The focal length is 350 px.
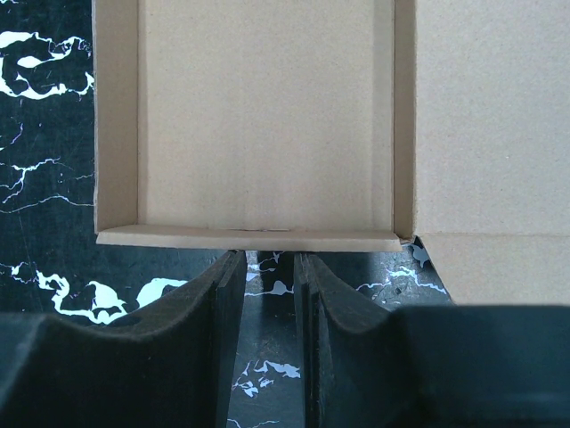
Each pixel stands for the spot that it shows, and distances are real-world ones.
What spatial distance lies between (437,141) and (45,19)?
21.9 centimetres

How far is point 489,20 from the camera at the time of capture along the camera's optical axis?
0.129 m

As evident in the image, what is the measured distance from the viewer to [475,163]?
130mm

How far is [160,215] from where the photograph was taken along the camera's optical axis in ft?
0.589

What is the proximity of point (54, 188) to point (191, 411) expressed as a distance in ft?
0.561

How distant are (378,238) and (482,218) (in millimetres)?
39

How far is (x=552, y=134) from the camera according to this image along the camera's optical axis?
5.09 inches

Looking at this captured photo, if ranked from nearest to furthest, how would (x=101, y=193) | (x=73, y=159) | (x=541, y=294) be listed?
(x=541, y=294)
(x=101, y=193)
(x=73, y=159)

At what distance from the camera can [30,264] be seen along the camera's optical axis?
19.8 cm

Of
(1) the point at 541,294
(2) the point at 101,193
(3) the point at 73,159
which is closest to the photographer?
(1) the point at 541,294

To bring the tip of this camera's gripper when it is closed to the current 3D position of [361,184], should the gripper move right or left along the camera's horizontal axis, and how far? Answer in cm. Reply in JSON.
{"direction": "right", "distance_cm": 4.3}

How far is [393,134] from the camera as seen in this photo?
158 mm

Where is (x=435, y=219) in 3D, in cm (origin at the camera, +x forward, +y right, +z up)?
(12.9, 5.5, -0.1)

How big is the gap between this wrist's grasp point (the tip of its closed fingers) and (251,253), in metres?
0.025

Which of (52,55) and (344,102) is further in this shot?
(52,55)

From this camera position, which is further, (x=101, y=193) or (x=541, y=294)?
(x=101, y=193)

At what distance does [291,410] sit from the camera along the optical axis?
0.170 m

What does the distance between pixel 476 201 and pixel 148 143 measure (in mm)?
154

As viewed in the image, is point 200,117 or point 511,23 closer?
point 511,23

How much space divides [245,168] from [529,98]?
0.120 meters

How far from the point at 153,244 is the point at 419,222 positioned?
4.24 inches

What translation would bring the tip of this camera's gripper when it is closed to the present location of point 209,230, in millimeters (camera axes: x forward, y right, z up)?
(17, -28, 10)

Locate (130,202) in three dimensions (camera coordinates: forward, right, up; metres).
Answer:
(0.176, -0.078, 0.007)

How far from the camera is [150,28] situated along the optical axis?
0.589 feet

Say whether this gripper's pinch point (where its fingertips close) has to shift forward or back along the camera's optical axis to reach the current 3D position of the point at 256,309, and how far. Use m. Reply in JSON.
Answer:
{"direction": "forward", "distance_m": 0.024}

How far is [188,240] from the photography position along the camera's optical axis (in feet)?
0.475

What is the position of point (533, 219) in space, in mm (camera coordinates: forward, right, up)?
(130, 93, -1)
